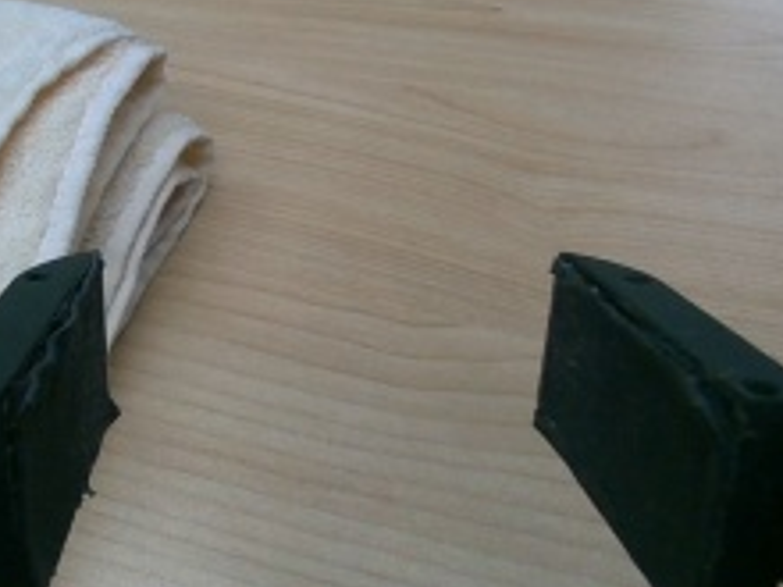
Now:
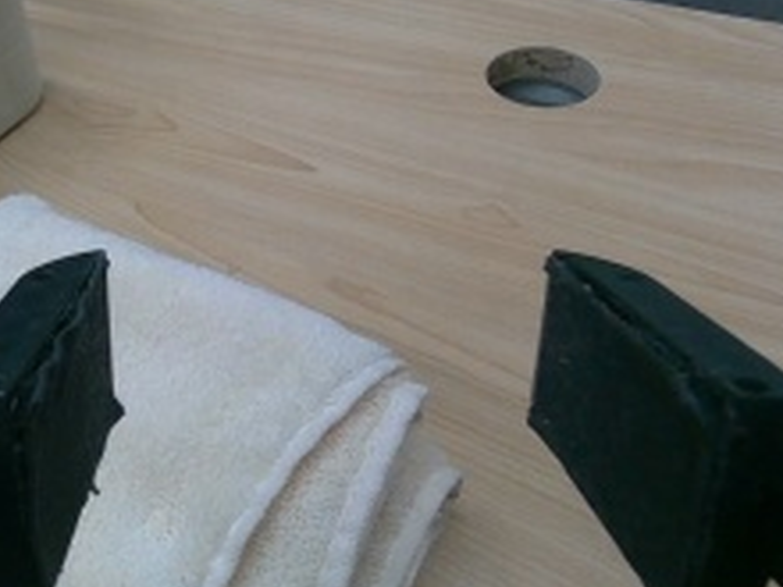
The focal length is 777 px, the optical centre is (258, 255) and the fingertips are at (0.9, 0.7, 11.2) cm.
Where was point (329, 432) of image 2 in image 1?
[64, 76]
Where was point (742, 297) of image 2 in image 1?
[456, 11]
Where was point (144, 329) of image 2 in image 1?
out of view
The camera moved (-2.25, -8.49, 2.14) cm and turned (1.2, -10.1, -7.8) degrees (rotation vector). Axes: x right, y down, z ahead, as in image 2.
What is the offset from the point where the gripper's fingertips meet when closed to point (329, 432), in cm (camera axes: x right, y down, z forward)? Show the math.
Same point in image 1: (64, 76)
Lens distortion: small
Without the rotation = (64, 76) rotated by (-1.2, 10.1, 7.8) degrees = (229, 83)
Disparity in y = 83 - 432 = -349 px
Pixels from centre = 83 - 255 = -172 px
Depth = (focal length * move down - pixels from centre * move ahead) / disparity = (777 * (-8.49) - (-172) * 2.14) / (-349) = (-6596.73 - (-368.08)) / (-349) = -6228.65 / (-349) = 17.8 cm
Right of the camera = (x - centre x) * depth / focal length = (329 - 258) * 17.8 / 777 = 1.6 cm
Down from the camera = (y - centre y) * depth / focal length = (432 - 255) * 17.8 / 777 = 4.1 cm
From the fingertips = (right, down, depth) - fingertips = (1.6, 4.1, 17.8) - (0.9, 0.7, 11.2) = (0.7, 3.4, 6.6) cm
Between the fingers? no
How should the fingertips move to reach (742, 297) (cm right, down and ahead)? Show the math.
Same point in image 1: (456, 11)
Lens distortion: small
Without the rotation = (456, 11) rotated by (-1.2, 10.1, 7.8) degrees = (641, 53)
Disparity in y = 53 - 297 = -244 px
Pixels from centre = 53 - 255 = -202 px
Depth = (focal length * move down - pixels from centre * move ahead) / disparity = (777 * (-8.49) - (-202) * 2.14) / (-244) = (-6596.73 - (-432.28)) / (-244) = -6164.45 / (-244) = 25.3 cm
Right of the camera = (x - centre x) * depth / focal length = (742 - 258) * 25.3 / 777 = 15.8 cm
Down from the camera = (y - centre y) * depth / focal length = (297 - 255) * 25.3 / 777 = 1.4 cm
From the fingertips = (right, down, depth) - fingertips = (15.8, 1.4, 25.3) - (0.9, 0.7, 11.2) = (14.9, 0.7, 14.1) cm
Between the fingers? no
